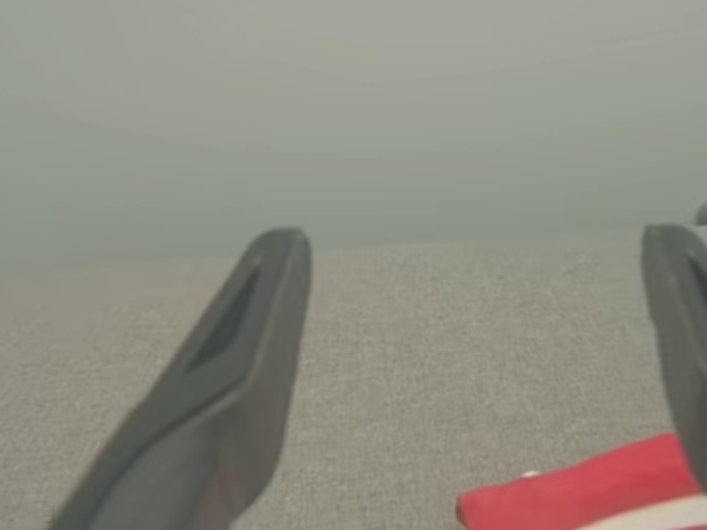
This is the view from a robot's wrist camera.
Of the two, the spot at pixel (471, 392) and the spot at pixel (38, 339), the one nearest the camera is the spot at pixel (471, 392).
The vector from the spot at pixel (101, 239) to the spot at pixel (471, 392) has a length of 20.2 inches.
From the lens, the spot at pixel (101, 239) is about 31.1 inches away.
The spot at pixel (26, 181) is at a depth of 30.0 inches.
